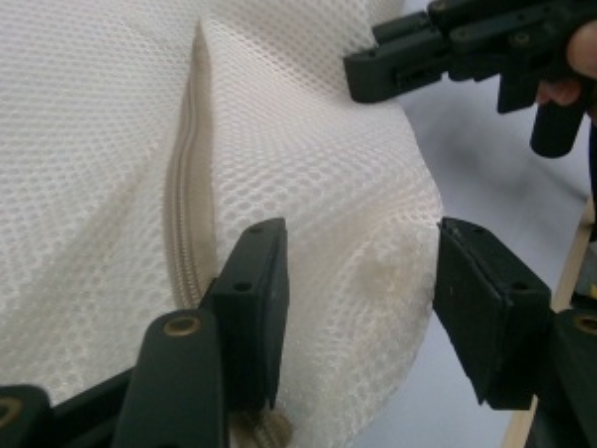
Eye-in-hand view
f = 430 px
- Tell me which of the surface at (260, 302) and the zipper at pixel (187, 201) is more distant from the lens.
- The zipper at pixel (187, 201)
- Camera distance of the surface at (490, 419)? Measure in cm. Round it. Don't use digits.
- Nineteen centimetres
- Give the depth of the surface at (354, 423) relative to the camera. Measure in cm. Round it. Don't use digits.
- Ten centimetres
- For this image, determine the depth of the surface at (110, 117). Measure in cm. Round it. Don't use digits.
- Eighteen centimetres
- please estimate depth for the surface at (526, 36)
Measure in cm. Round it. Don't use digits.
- Sixteen centimetres
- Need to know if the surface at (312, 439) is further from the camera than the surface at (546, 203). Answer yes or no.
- No
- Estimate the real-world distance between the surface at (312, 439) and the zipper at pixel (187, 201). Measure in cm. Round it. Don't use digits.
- Seven centimetres
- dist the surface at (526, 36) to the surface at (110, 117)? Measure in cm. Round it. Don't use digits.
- Seventeen centimetres
